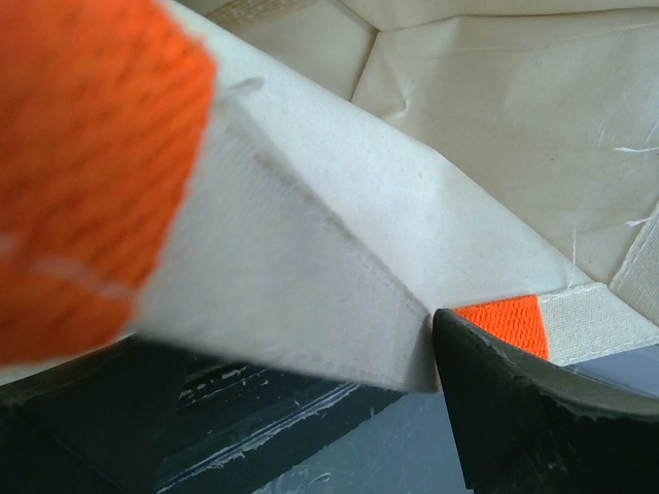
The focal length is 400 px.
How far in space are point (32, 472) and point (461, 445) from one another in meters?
0.103

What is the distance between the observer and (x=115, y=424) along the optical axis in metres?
0.093

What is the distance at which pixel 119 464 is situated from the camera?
0.095 meters

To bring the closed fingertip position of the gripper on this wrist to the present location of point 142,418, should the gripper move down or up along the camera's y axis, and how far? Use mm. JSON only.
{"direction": "down", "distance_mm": 20}

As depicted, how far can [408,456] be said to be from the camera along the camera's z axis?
1.505 ft

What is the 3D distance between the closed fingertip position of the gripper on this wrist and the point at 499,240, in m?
0.086

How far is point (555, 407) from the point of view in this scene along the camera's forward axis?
0.224 feet

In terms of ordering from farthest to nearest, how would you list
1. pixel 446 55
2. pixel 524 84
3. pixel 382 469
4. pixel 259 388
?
pixel 382 469, pixel 259 388, pixel 446 55, pixel 524 84

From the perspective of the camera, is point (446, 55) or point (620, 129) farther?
point (446, 55)

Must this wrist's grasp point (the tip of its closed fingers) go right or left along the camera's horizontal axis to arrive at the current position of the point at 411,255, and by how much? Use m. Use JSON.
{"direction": "right", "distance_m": 0.037}

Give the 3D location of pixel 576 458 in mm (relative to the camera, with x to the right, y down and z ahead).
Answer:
(38, 33, 63)

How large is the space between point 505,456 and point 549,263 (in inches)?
4.14

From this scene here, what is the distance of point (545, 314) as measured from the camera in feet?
0.508

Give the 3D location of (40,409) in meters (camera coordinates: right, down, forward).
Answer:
(-0.052, 0.028, 0.069)

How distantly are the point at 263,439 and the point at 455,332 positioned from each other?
0.242 m

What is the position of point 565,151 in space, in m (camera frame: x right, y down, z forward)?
(0.116, -0.050, 0.199)

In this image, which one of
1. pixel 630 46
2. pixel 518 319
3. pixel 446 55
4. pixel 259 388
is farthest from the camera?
pixel 259 388

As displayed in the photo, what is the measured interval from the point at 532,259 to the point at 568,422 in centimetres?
11.6

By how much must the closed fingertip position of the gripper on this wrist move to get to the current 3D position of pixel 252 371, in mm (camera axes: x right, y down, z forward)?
(-53, 65, 151)

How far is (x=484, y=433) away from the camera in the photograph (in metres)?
0.099

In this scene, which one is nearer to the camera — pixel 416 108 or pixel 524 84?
pixel 524 84

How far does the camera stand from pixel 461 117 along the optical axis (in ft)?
0.796

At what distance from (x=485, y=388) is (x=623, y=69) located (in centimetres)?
17.3

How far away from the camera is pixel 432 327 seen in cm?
14.5

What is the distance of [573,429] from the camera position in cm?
6.4

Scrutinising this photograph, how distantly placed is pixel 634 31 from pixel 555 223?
0.305 ft

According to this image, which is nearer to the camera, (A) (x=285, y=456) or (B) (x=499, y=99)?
(B) (x=499, y=99)
